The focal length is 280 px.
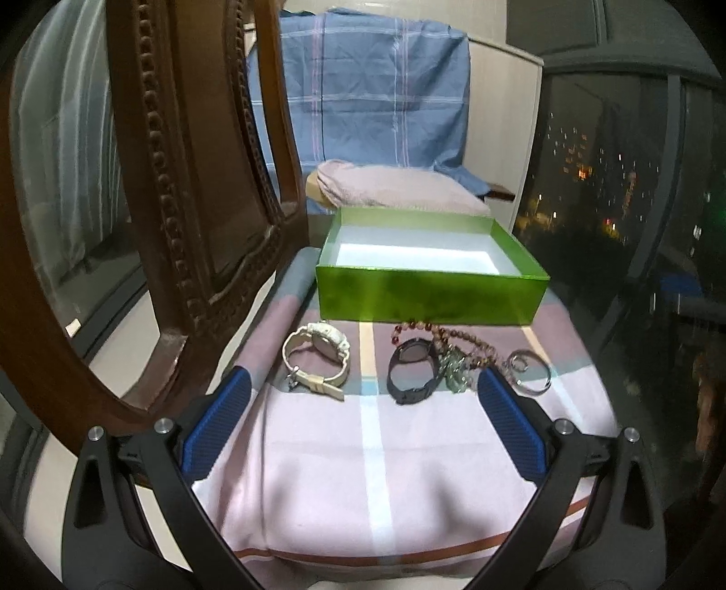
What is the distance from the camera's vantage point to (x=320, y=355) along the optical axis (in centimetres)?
27.8

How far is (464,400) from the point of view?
0.766ft

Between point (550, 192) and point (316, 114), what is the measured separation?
1.031 meters

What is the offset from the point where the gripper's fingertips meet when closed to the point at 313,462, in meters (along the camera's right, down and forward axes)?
(-0.038, 0.099, 0.051)

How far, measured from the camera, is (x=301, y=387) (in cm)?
24.1

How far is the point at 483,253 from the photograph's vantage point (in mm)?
470

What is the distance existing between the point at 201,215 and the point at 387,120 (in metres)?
1.006

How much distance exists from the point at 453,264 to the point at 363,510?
38.1 cm

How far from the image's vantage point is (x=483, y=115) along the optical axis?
938mm

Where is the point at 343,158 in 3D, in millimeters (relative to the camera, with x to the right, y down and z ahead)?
(-73, -495, 975)

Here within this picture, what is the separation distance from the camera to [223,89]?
0.590 feet

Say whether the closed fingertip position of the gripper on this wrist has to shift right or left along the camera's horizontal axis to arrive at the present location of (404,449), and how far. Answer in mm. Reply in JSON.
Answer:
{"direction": "right", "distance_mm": 34}

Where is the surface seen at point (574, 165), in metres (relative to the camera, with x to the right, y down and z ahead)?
(0.843, -0.490, 0.785)

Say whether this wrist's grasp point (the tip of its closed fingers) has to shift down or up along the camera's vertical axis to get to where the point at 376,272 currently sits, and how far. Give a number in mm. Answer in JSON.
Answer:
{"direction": "up", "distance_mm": 52}

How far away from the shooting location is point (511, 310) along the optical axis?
30.6 centimetres

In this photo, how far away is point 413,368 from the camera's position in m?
0.268

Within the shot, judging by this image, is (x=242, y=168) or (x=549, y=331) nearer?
(x=242, y=168)

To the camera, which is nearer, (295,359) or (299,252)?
(295,359)

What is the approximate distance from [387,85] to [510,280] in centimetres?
98.0

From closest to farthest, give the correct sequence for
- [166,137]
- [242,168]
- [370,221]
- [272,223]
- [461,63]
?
1. [166,137]
2. [242,168]
3. [272,223]
4. [370,221]
5. [461,63]

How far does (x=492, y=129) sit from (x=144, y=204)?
4.162ft

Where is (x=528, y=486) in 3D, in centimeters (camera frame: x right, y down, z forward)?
(13.4, 16.0, 15.2)

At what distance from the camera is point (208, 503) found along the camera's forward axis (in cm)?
11.7

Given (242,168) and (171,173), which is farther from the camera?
(242,168)

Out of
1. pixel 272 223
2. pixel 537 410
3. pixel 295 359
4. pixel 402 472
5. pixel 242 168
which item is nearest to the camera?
pixel 537 410

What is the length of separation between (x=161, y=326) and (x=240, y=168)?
15.9 centimetres

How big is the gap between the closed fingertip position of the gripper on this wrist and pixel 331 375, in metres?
0.138
